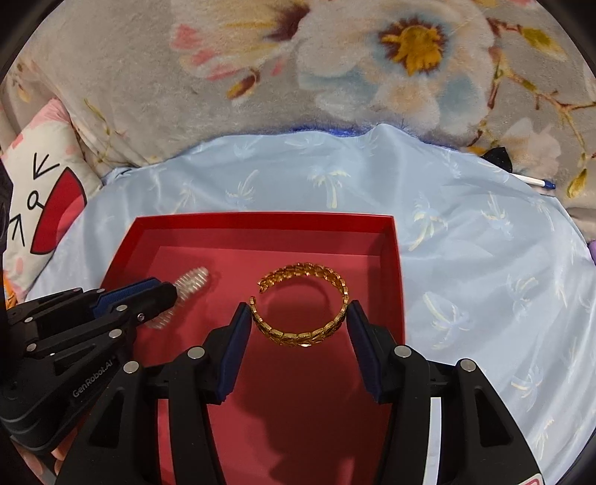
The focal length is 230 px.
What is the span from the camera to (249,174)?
0.242 m

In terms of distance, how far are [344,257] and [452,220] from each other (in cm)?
10.6

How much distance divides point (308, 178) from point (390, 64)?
155 mm

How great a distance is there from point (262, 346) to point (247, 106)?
27.2 cm

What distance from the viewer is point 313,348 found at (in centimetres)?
15.5

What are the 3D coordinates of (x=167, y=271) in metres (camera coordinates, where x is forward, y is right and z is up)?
(0.209, -0.135, -0.021)

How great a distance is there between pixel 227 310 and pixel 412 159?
22.8 cm

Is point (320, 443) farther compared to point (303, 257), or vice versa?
point (303, 257)

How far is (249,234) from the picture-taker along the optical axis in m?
0.190

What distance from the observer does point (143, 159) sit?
34.6cm

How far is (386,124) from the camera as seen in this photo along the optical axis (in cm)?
21.9

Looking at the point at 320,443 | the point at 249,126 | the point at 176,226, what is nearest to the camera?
the point at 320,443

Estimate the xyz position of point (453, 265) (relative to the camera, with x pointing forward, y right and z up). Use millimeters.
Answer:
(162, 129, -12)

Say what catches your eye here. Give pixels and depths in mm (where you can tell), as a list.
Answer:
- red open box (393, 257): 140 mm
- open gold leaf-pattern bangle (302, 302)
- cat-face cushion (41, 198)
- pen (536, 182)

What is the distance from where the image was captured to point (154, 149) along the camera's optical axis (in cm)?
32.3

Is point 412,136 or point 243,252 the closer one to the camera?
point 243,252

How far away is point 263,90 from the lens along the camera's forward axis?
0.226 m

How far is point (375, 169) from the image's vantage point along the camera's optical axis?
0.693ft
